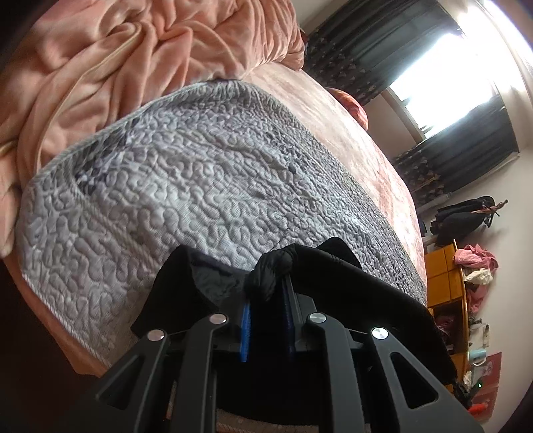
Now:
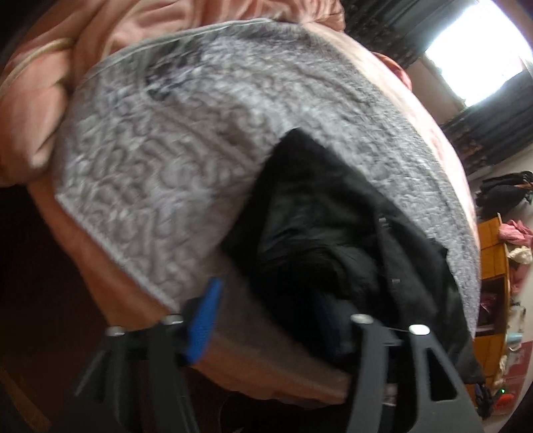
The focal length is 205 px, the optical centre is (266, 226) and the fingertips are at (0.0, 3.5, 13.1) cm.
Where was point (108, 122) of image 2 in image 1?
[50, 216]
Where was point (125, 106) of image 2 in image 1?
[61, 202]
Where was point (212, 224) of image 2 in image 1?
[126, 310]
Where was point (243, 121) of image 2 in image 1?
[147, 223]
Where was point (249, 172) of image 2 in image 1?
[151, 270]
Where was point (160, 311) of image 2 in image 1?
[100, 366]
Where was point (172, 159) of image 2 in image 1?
[96, 257]
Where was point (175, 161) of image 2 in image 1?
[98, 259]
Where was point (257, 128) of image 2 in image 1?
[159, 229]
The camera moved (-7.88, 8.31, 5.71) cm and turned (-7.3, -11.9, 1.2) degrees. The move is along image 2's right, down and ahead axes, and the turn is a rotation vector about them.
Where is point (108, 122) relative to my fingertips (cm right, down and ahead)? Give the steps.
Same point in image 1: (50, 216)
Lens distortion: too large to triangulate
Depth ≈ 14.7 cm
Right of the camera ≈ -16.9 cm
Down from the camera ≈ -11.2 cm
Offset = (right, down, depth) − fingertips = (-16.9, -11.2, 14.7) − (0.0, 3.5, 13.1) = (-16.9, -14.7, 1.6) cm
Between the fingers? no
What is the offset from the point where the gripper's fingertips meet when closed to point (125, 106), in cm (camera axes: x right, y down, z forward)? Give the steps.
Same point in image 1: (61, 202)
Lens distortion: too large to triangulate
Depth ≈ 16.0 cm
Right of the camera ≈ -16.0 cm
Down from the camera ≈ -13.7 cm
Offset = (right, down, depth) − fingertips = (-16.0, -13.7, 16.0) − (0.0, 3.5, 13.1) = (-16.0, -17.2, 2.9) cm
Between the fingers? no
